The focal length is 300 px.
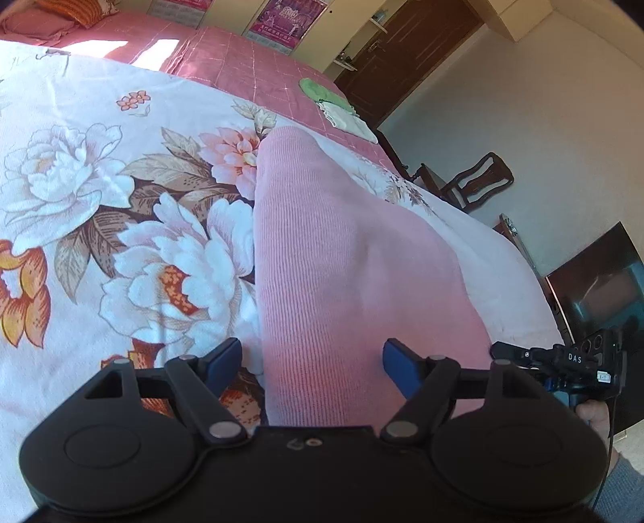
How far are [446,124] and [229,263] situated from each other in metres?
3.132

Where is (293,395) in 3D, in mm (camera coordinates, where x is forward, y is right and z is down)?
(128, -10, 55)

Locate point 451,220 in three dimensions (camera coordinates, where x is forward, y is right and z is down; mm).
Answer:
(484, 240, -93)

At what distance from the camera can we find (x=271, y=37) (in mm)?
1690

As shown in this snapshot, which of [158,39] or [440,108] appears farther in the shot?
[440,108]

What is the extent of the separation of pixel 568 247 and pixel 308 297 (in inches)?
92.73

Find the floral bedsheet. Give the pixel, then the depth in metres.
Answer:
[101, 209], 0.137 metres

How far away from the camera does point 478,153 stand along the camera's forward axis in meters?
2.275

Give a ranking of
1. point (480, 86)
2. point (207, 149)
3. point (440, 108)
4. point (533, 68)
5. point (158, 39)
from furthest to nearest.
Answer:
point (440, 108)
point (480, 86)
point (533, 68)
point (158, 39)
point (207, 149)

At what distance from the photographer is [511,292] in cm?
51.9

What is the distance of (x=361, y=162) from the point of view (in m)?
0.373

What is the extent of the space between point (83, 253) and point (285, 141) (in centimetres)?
17.6

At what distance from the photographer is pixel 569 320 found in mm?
1372

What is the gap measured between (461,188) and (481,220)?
0.360 metres

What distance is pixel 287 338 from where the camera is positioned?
14.1 centimetres

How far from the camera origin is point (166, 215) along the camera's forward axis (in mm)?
163

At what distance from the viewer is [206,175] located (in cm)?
20.0

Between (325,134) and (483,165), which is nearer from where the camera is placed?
(325,134)
